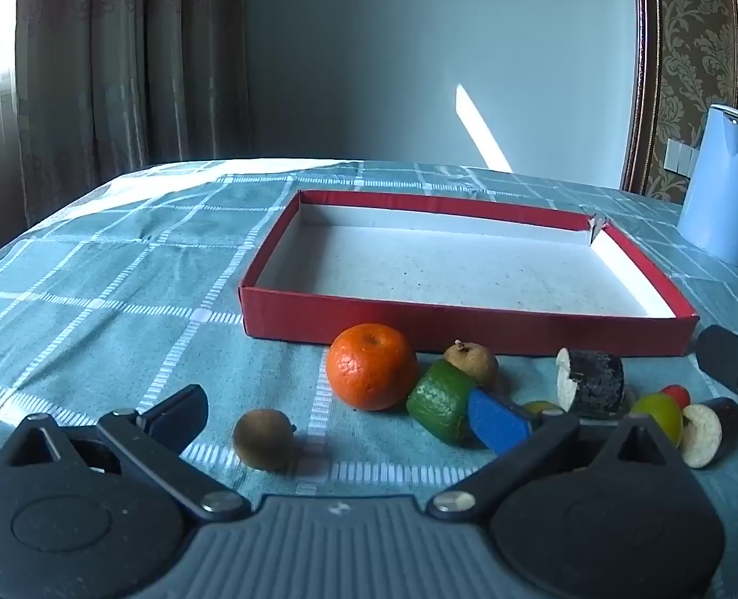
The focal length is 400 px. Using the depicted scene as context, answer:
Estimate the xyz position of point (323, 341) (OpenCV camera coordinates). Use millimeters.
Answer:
(-26, 24, 224)

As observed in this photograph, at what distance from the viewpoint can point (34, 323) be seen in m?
0.215

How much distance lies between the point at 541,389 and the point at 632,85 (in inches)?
43.17

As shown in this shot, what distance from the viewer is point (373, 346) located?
0.602 ft

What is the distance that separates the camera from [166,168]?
603mm

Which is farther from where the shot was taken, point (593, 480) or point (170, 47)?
point (170, 47)

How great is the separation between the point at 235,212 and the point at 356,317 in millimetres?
261

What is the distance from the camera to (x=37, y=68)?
49.8 centimetres

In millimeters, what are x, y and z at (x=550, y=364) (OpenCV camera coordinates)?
(112, 40, 225)

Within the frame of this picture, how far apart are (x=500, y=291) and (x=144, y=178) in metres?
0.568

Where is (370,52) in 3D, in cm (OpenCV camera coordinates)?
(1.6, -75.4, 104.4)

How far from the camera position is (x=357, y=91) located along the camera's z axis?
1.117 m

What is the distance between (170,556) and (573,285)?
340 millimetres

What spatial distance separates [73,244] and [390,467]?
385mm

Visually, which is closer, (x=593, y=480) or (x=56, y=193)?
(x=593, y=480)

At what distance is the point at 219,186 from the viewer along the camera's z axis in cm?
49.6

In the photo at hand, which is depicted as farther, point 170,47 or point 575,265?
point 170,47

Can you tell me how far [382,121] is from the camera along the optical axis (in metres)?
1.147

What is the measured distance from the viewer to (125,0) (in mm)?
562

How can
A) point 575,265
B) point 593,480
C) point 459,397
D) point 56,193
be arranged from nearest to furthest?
point 593,480 → point 459,397 → point 575,265 → point 56,193

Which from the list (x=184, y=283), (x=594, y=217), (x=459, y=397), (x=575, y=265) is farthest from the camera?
(x=594, y=217)

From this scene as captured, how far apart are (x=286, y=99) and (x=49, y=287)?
3.702ft

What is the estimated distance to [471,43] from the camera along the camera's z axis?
37.56 inches
